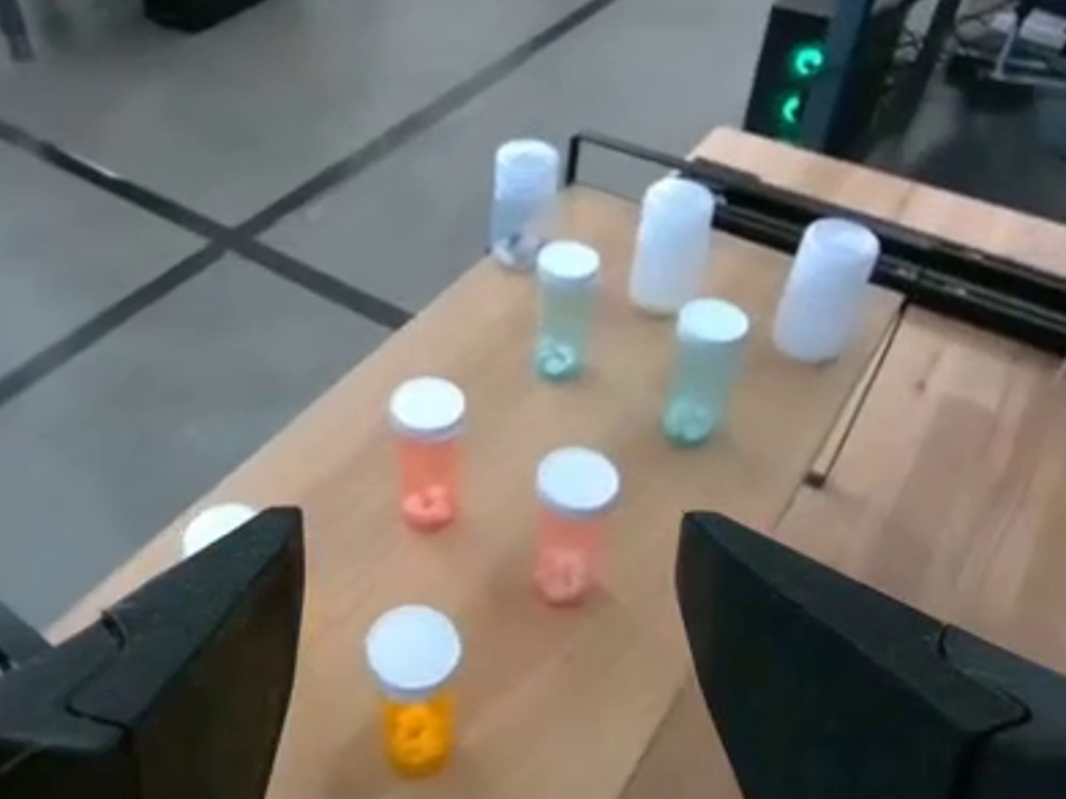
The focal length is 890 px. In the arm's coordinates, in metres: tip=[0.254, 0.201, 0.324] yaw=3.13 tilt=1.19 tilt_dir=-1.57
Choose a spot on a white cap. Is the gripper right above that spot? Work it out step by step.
White cap: pixel (413, 647)
Spot straight below the gripper: below the image
Gap right in the image ≈ -0.019 m
Gap up in the image ≈ 0.070 m
Image right, in the arm's axes = (cos(yaw), sin(yaw)) = (cos(3.13), sin(3.13)) = (-1.000, 0.012)
Image up, in the arm's axes = (-sin(yaw), cos(yaw)) = (-0.012, -1.000)
Move = gap right × image right + gap up × image up = -0.019 × (-1.000, 0.012) + 0.070 × (-0.012, -1.000) = (0.018, -0.070) m
Goal = tip + move = (0.254, 0.201) + (0.018, -0.070) = (0.272, 0.131) m
Distance to move = √(0.018² + (-0.070)²) = 0.072 m
Lined up (within 0.02 m)? 0.072 ≥ 0.02, so no
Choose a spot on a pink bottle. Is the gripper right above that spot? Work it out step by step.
Pink bottle: pixel (426, 407)
Spot straight below the gripper: below the image
Gap right in the image ≈ -0.015 m
Gap up in the image ≈ 0.166 m
Image right, in the arm's axes = (cos(yaw), sin(yaw)) = (cos(3.13), sin(3.13)) = (-1.000, 0.012)
Image up, in the arm's axes = (-sin(yaw), cos(yaw)) = (-0.012, -1.000)
Move = gap right × image right + gap up × image up = -0.015 × (-1.000, 0.012) + 0.166 × (-0.012, -1.000) = (0.013, -0.166) m
Goal = tip + move = (0.254, 0.201) + (0.013, -0.166) = (0.267, 0.035) m
Distance to move = √(0.013² + (-0.166)²) = 0.167 m
Lined up (within 0.02 m)? 0.167 ≥ 0.02, so no
